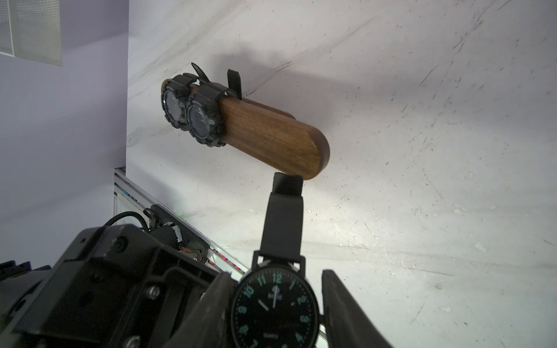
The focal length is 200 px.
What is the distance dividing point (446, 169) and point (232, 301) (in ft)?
0.752

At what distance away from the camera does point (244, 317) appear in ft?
0.260

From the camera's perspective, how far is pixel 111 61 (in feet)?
1.616

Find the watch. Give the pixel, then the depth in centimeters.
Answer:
(276, 304), 8.0 centimeters

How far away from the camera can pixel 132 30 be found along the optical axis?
1.488 feet

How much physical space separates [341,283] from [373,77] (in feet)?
0.703

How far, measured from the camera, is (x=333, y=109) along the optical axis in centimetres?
24.6

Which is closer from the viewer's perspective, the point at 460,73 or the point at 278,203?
the point at 278,203

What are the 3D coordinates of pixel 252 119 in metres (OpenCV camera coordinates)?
(-0.023, -0.048, 0.203)

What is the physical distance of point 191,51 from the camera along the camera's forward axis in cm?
36.2

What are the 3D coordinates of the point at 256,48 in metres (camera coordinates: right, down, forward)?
(-0.026, -0.168, 0.291)

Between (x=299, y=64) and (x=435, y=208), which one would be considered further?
(x=299, y=64)

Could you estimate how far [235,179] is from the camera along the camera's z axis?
0.342 meters

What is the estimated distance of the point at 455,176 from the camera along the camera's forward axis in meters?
0.194

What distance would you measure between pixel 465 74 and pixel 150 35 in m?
0.540

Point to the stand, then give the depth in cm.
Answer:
(271, 132), 19.4 cm

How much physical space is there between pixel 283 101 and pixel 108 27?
0.508 metres

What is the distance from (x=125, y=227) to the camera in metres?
0.108

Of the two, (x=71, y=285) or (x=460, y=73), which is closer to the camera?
(x=71, y=285)
